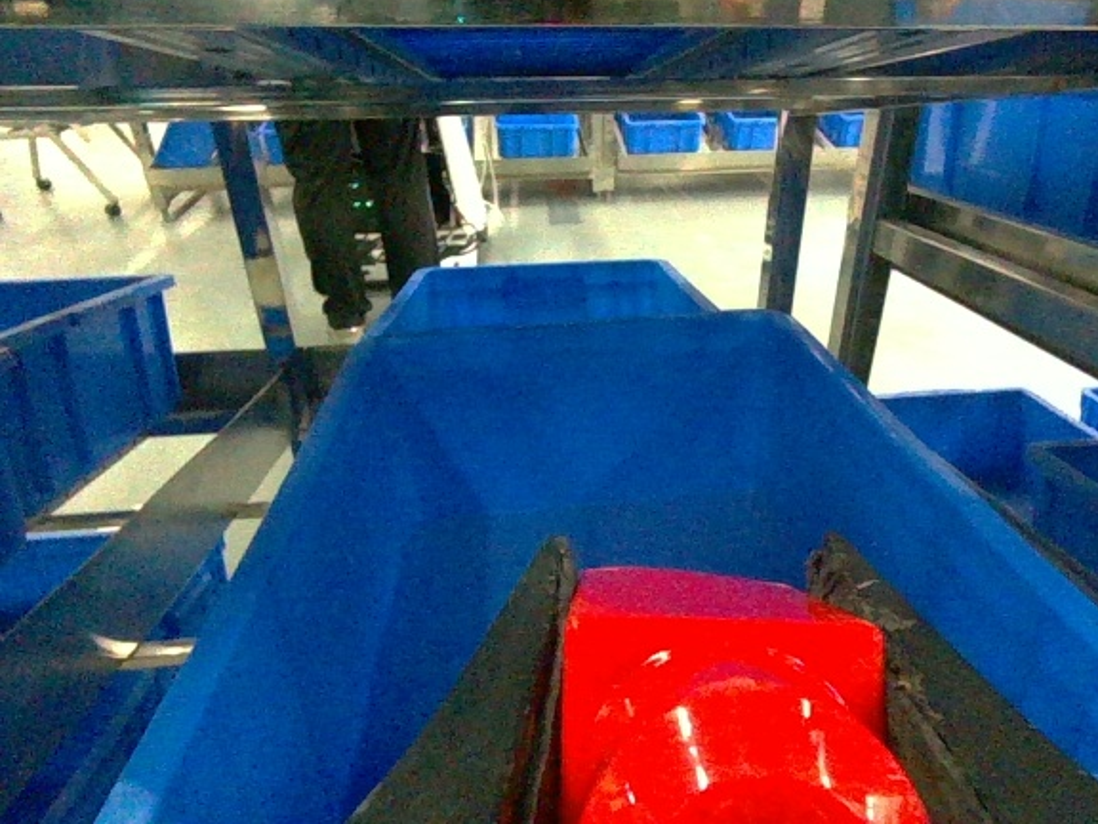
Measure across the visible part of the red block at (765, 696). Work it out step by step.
True span ≈ 3.2 cm
Edge pixels: (563, 696), (883, 696)
Span in pixels = 883 - 563 = 320 px
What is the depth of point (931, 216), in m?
0.914
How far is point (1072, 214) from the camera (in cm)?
72.3
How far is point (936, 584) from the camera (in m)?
0.368
